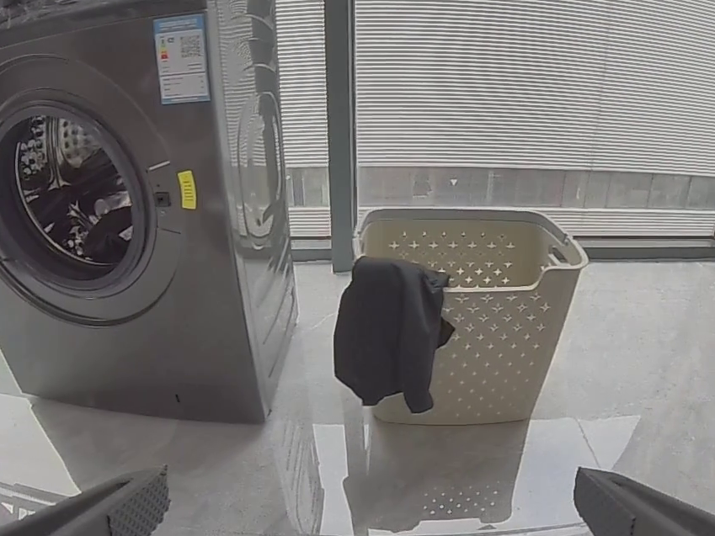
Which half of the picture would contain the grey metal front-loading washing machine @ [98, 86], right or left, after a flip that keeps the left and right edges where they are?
left
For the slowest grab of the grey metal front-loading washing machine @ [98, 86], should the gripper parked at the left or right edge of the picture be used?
right
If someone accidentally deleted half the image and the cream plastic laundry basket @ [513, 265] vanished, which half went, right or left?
right
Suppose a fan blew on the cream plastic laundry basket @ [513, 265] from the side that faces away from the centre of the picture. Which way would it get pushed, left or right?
left
